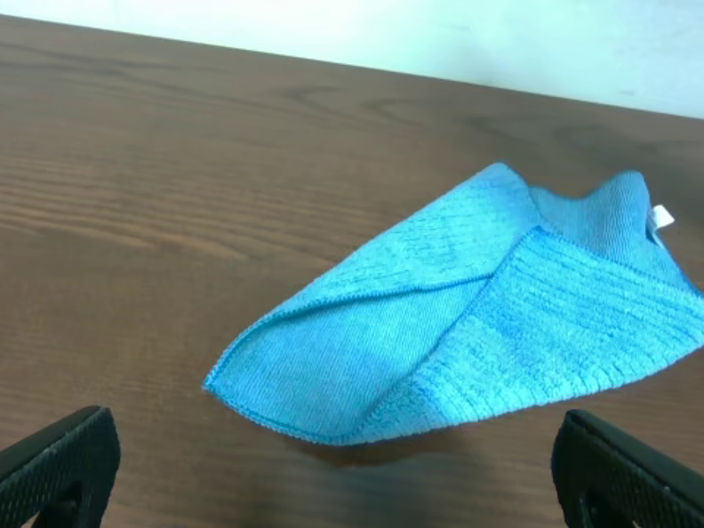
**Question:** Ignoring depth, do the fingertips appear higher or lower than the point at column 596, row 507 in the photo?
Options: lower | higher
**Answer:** higher

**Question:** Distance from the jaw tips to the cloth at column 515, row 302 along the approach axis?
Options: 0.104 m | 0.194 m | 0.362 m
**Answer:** 0.194 m

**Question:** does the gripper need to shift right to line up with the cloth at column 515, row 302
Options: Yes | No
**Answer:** Yes

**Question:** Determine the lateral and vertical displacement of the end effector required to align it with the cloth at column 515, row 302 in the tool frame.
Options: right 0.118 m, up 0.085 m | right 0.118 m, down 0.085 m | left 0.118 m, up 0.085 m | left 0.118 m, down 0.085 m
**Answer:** right 0.118 m, down 0.085 m

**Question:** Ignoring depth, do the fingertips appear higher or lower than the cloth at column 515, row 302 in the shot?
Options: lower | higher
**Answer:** lower

